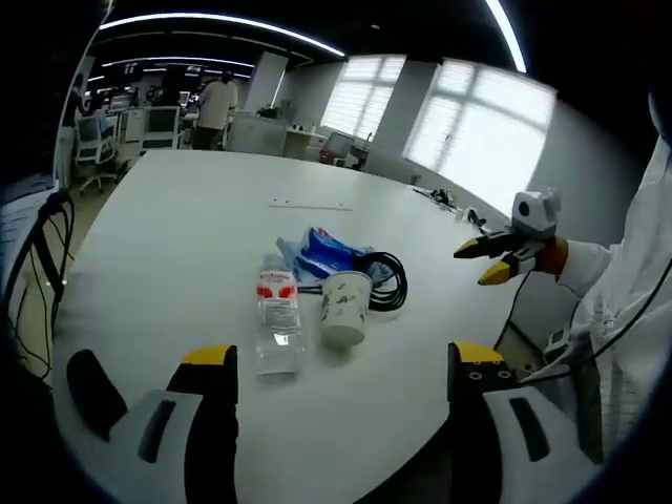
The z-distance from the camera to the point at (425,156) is 103.4 inches.
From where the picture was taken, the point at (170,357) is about 6.4 inches away.
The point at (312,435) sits 6.2 inches from the camera.
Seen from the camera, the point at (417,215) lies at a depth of 37.8 inches.
